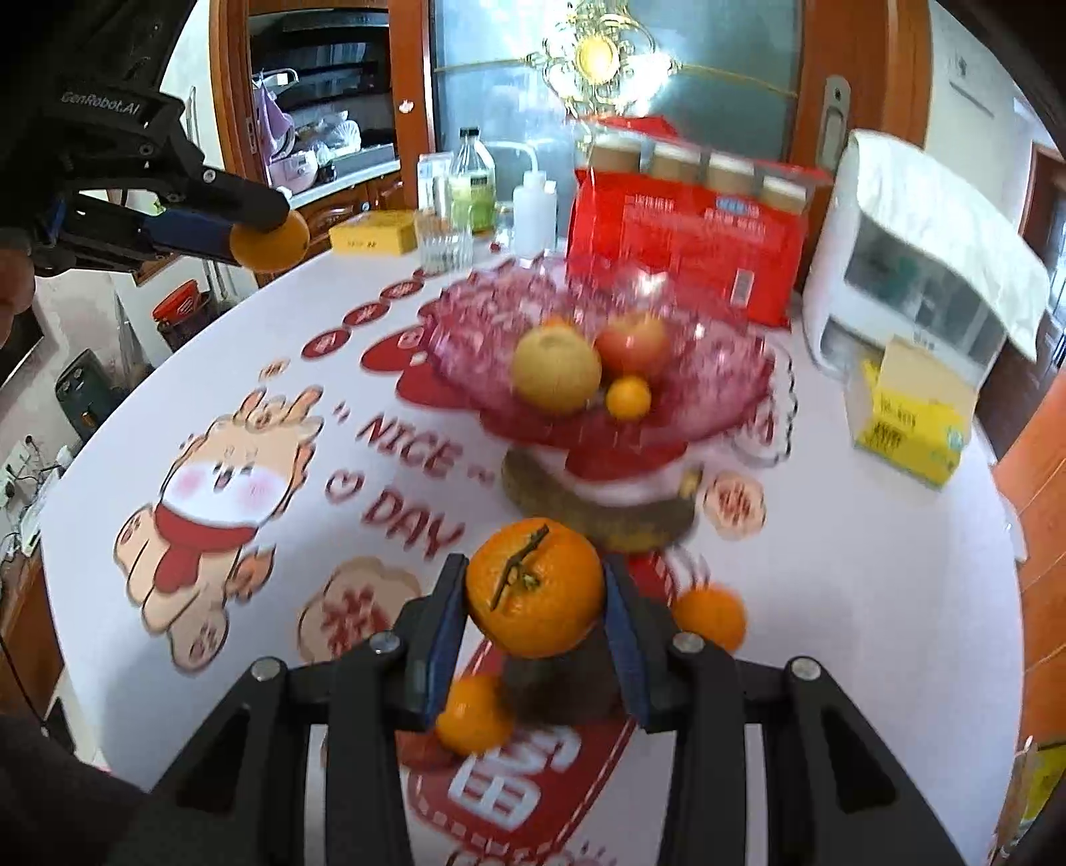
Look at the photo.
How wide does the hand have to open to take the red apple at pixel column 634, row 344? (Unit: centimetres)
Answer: 6.1cm
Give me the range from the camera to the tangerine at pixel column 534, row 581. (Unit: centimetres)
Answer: 10.0cm
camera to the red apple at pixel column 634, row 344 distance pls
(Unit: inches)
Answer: 12.0in
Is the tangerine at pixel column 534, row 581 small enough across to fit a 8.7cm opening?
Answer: yes
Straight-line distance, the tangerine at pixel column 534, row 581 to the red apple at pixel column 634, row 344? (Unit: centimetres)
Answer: 25.1cm
